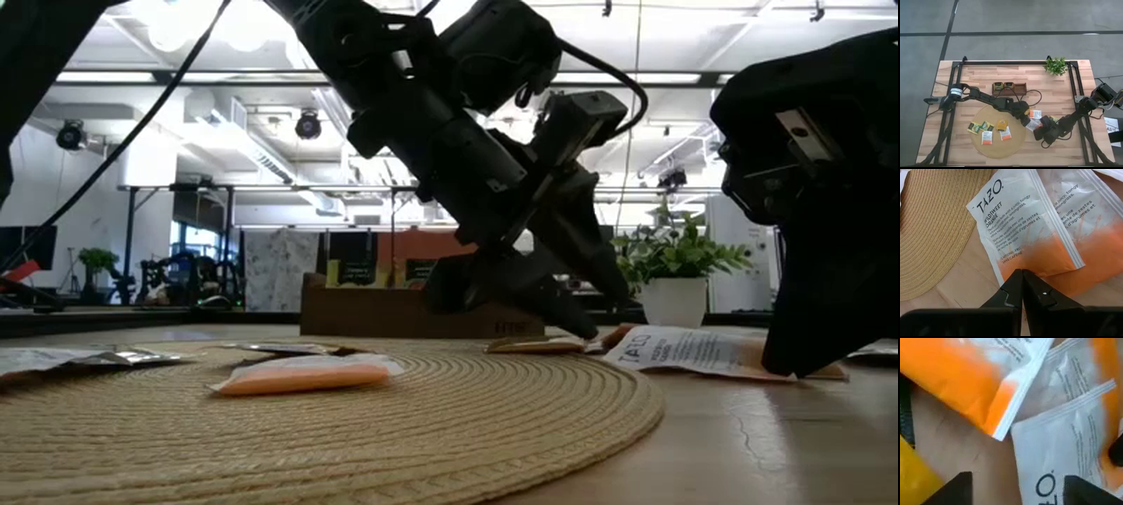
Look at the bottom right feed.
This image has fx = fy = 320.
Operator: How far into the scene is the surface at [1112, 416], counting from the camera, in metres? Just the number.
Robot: 0.176
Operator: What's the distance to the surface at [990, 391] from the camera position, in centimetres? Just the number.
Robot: 12.8
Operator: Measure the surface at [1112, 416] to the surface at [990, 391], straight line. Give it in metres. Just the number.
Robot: 0.080
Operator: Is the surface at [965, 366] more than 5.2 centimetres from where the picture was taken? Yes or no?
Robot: Yes.
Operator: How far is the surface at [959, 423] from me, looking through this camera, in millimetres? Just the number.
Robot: 122
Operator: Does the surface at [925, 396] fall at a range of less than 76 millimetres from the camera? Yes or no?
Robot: No.
